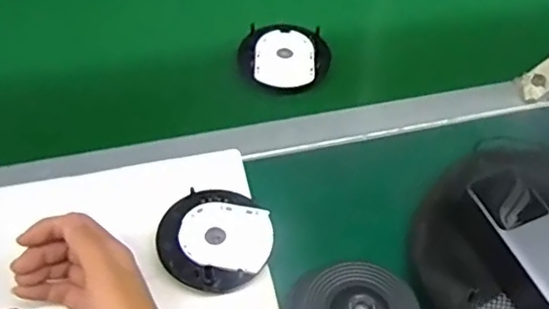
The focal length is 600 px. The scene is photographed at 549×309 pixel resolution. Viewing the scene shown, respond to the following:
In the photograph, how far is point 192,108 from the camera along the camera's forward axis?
3.310ft

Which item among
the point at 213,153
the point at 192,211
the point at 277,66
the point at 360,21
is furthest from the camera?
the point at 360,21

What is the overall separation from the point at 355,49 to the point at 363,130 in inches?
17.12

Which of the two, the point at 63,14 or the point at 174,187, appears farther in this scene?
the point at 63,14

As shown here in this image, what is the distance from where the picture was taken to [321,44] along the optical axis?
625mm

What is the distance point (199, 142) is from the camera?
0.579m

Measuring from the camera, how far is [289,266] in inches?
19.09

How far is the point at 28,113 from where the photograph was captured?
953mm

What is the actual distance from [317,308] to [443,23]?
664mm

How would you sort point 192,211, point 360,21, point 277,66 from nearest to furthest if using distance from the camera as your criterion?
point 192,211, point 277,66, point 360,21

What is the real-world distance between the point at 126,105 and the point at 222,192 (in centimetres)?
50.0

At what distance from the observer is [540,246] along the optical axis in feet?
1.493

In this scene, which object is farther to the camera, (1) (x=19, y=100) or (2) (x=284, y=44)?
(1) (x=19, y=100)

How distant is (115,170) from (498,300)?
0.354 m

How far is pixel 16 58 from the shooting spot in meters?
0.919

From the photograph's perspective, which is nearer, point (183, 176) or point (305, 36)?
point (183, 176)

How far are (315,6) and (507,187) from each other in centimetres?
55.8

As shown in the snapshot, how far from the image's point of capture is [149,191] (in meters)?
0.525

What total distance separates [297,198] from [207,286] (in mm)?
118

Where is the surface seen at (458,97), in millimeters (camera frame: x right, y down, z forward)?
(191, -59, 619)

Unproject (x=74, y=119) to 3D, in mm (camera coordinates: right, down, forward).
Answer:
(-315, -53, 965)

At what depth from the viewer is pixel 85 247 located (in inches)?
16.09

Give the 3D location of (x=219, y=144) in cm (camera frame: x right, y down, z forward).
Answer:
(-5.2, -0.9, 57.6)
